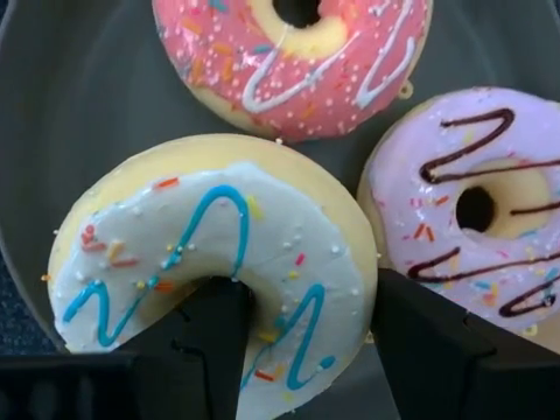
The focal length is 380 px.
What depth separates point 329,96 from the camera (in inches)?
4.17

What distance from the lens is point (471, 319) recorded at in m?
0.071

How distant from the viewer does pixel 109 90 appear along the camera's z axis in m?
0.116

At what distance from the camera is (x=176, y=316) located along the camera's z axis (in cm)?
7.0

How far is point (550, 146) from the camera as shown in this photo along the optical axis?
0.375 ft

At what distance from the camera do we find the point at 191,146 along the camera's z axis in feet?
0.257

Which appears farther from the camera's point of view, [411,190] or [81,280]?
[411,190]

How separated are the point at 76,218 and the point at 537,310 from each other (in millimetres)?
134

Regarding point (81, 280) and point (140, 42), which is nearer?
point (81, 280)

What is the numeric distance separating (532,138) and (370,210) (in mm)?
53

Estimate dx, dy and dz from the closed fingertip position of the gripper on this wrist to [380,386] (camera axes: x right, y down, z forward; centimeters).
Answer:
(2.8, 4.5, 2.9)

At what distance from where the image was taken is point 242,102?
0.102 m

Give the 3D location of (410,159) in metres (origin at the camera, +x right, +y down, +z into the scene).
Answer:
(0.039, -0.015, 0.115)

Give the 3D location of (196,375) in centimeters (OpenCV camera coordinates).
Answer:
(-1.3, 2.5, 5.6)

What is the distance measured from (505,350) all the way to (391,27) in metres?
0.086

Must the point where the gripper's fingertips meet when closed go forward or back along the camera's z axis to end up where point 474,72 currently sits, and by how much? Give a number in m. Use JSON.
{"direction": "forward", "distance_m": 0.033}

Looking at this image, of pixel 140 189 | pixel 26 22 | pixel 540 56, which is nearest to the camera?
pixel 140 189

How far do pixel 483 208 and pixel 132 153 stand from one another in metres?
0.120

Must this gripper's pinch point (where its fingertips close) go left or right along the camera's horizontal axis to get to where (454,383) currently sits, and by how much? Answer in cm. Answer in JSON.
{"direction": "right", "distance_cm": 2.1}

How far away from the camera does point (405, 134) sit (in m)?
0.117

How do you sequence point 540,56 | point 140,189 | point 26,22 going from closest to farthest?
point 140,189 → point 26,22 → point 540,56

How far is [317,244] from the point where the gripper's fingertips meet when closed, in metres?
0.034

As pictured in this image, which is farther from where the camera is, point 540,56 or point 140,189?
point 540,56

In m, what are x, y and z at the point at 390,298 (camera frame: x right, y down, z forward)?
(0.026, 0.021, 0.090)

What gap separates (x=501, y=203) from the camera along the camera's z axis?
128 mm

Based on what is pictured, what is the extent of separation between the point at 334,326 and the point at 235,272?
2.6 centimetres
